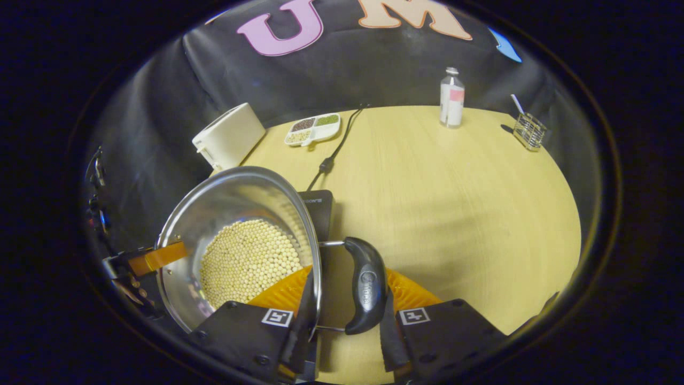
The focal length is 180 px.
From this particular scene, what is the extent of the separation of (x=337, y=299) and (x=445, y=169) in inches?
11.89

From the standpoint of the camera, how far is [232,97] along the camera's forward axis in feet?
1.48

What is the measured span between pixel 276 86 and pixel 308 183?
1.483 feet

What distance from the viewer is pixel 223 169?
390mm

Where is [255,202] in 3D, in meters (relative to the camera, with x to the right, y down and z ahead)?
(-0.115, 0.007, 0.201)

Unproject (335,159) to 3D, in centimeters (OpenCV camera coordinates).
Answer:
(-1.7, -9.1, 35.0)

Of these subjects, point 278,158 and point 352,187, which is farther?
point 278,158

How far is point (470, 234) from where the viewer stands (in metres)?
0.19

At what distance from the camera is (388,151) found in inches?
13.16

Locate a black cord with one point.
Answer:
[334, 149]

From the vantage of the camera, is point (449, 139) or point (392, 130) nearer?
point (449, 139)

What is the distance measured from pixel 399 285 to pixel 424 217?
15.8cm

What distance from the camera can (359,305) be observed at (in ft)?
0.28

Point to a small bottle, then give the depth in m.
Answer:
(451, 99), 0.270 m

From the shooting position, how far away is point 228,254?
0.19m

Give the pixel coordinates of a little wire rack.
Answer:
[529,131]

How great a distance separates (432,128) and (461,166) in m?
0.16

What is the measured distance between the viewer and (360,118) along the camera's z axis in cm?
44.7

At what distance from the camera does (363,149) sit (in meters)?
0.35

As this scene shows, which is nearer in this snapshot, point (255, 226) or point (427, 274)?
point (427, 274)
